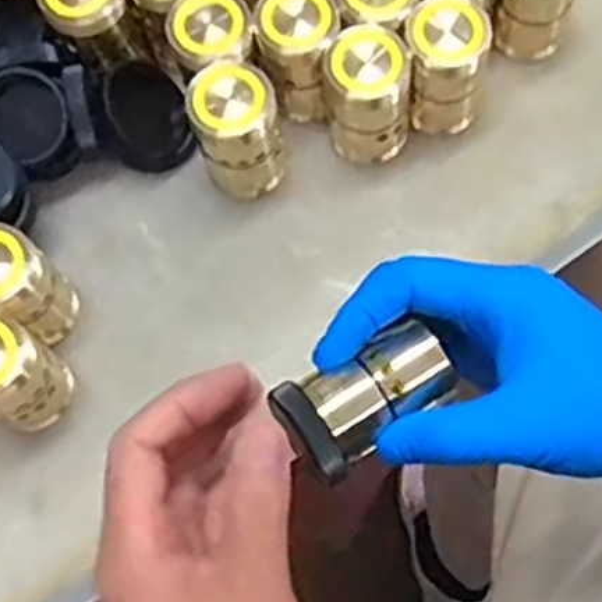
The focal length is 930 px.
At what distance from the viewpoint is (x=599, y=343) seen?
0.360 metres

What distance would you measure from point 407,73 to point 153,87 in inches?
5.06

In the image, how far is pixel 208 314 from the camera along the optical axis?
1.475 ft

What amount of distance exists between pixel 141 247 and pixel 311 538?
1.932 ft

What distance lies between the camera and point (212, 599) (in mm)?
299

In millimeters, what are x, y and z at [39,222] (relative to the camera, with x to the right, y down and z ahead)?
(-129, -38, 475)

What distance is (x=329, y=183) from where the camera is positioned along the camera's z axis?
467 mm

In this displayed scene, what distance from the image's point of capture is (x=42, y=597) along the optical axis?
16.48 inches

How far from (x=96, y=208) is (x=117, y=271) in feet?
0.116

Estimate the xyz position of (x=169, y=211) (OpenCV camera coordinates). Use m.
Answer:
(-0.064, -0.043, 0.466)

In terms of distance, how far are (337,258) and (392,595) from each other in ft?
2.014

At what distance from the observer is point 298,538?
970 mm

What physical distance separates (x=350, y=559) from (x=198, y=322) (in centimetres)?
59.2

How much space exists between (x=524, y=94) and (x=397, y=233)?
4.02 inches

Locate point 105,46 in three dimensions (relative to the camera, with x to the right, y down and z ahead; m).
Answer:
(-0.094, -0.122, 0.469)

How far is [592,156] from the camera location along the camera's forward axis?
46.3 centimetres

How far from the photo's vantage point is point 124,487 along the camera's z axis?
32.6 centimetres

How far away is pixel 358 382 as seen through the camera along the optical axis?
1.162 feet
